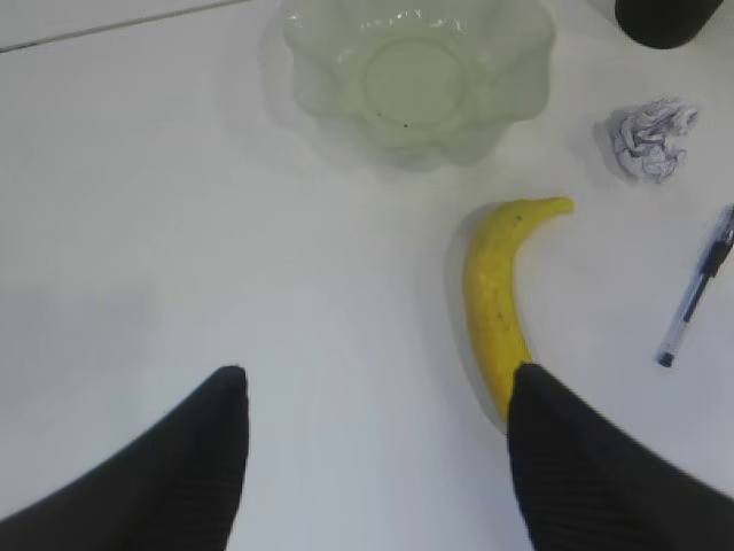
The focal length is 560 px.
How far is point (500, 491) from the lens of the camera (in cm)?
40.3

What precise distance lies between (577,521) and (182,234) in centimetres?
42.1

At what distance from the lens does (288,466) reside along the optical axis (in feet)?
1.34

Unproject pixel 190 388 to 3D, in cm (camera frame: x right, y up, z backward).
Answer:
(-13.2, -9.9, -42.5)

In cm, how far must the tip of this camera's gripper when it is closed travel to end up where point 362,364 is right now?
31.2

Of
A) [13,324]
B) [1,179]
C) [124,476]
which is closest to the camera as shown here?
[124,476]

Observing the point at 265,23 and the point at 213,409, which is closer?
the point at 213,409

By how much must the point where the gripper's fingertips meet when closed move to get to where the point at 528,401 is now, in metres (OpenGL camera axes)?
(0.028, 0.005, 0.015)

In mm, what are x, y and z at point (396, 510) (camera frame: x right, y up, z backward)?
(20, -178, -399)

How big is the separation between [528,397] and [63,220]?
1.506 ft

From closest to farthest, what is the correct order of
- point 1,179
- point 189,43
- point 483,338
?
point 483,338 < point 1,179 < point 189,43

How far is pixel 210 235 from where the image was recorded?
46.1cm

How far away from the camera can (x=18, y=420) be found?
420mm

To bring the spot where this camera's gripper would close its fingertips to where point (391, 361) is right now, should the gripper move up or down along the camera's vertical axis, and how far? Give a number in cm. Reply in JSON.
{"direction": "down", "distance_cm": 4.8}

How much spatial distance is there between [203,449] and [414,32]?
49.0cm

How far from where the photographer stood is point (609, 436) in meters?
0.09

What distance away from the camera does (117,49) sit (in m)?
0.52

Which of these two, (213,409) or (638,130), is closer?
(213,409)

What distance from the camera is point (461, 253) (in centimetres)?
45.4

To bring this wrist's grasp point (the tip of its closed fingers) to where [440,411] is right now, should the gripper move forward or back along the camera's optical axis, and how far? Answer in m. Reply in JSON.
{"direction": "forward", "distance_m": 0.298}

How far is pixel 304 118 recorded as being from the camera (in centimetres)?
49.3

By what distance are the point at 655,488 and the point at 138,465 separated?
7.0 centimetres

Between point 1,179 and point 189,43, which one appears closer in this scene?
point 1,179

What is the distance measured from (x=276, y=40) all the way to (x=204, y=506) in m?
0.49

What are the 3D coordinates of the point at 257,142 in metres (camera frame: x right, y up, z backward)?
(-0.095, 0.098, -0.486)

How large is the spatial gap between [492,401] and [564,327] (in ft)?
0.27

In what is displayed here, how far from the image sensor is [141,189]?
474 millimetres
